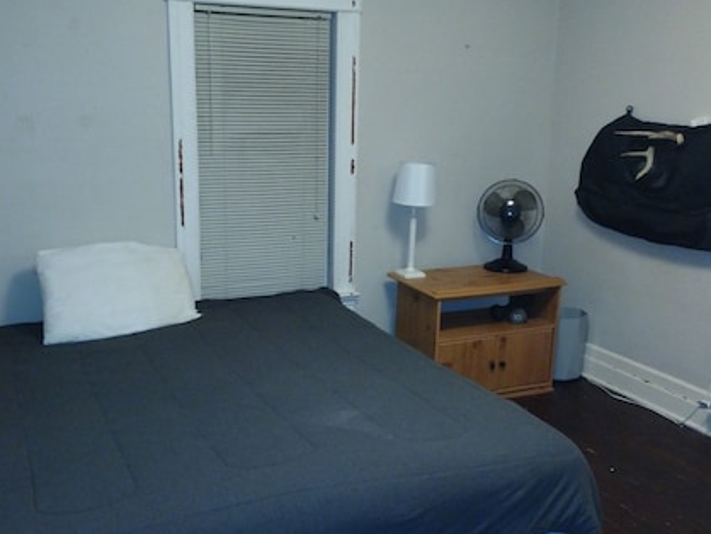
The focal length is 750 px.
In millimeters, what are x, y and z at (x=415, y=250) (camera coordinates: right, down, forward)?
(326, -86, 4057)

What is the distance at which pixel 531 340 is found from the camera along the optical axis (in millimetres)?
3856

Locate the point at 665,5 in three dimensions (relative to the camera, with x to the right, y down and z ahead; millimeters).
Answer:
(1447, -1216, 3560)

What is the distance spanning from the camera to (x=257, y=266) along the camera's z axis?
366cm

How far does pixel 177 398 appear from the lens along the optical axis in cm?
235

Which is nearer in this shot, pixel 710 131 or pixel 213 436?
pixel 213 436

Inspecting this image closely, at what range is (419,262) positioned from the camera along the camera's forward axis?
408 centimetres

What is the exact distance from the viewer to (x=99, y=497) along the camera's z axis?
5.77 feet

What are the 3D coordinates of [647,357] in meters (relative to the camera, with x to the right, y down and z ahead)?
(1.47, 0.46, 3.80)

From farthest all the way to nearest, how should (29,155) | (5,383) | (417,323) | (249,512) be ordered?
(417,323) → (29,155) → (5,383) → (249,512)

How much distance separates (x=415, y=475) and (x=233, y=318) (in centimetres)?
151

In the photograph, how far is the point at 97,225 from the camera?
3288 millimetres

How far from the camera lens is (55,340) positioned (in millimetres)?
2863

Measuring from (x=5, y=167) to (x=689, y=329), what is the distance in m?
3.14

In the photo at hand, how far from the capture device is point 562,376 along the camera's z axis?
13.4 ft

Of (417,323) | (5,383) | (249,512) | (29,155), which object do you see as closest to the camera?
(249,512)

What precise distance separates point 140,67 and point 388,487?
2.24m

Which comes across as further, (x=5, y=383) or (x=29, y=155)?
(x=29, y=155)

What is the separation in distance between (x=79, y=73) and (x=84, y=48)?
108mm

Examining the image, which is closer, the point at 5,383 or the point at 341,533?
the point at 341,533

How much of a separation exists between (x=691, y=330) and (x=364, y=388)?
1.88 meters

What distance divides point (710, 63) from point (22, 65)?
2.95m

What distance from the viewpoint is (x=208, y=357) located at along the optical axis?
2734 mm
